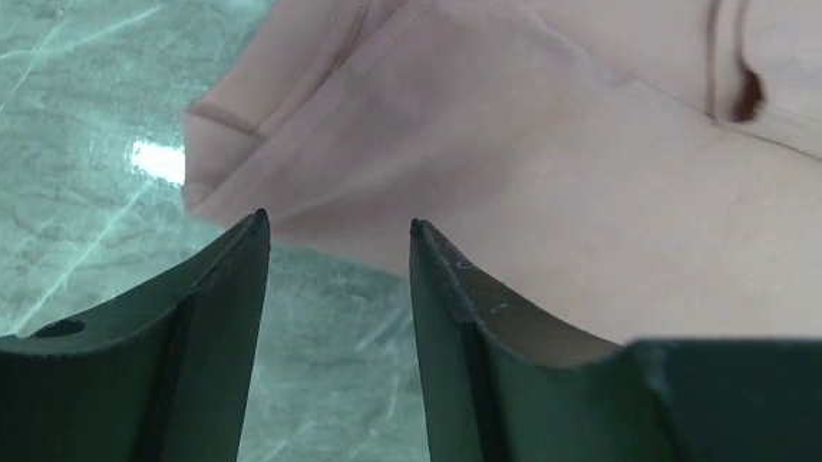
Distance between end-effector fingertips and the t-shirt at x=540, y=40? 3.5 in in a straight line.
